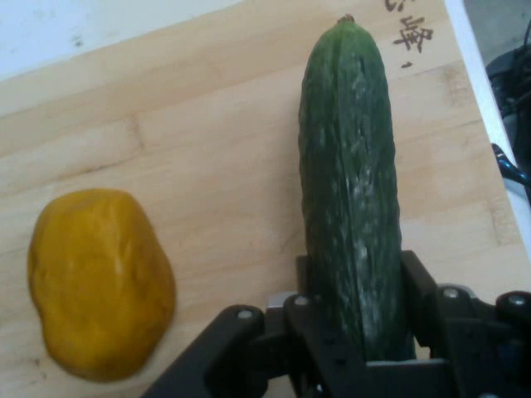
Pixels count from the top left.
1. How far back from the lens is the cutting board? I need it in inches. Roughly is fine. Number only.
11
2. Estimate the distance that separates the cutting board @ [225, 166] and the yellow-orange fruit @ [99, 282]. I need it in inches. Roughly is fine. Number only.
4
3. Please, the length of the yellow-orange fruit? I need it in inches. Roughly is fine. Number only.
4
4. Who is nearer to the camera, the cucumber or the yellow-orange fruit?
cucumber
